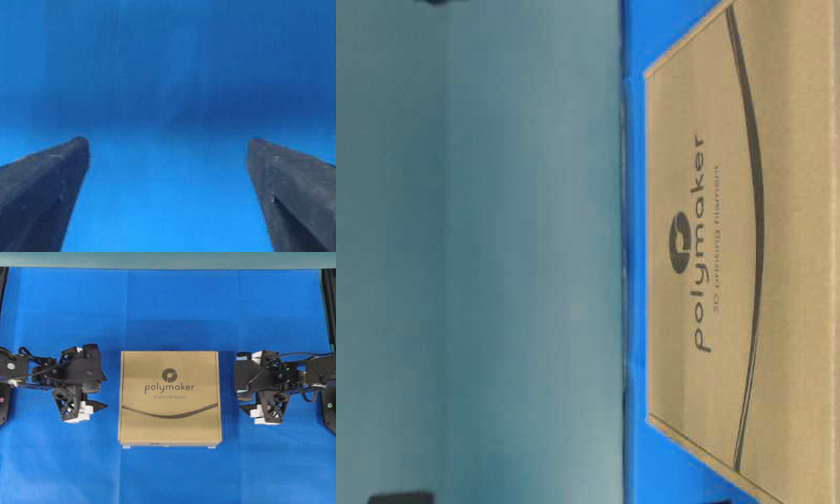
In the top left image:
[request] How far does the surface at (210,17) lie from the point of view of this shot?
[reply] 0.195 m
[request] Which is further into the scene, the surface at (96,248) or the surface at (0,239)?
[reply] the surface at (96,248)
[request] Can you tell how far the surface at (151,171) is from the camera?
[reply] 0.200 m
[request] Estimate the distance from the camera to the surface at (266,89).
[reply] 0.199 m
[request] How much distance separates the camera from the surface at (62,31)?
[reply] 0.192 m
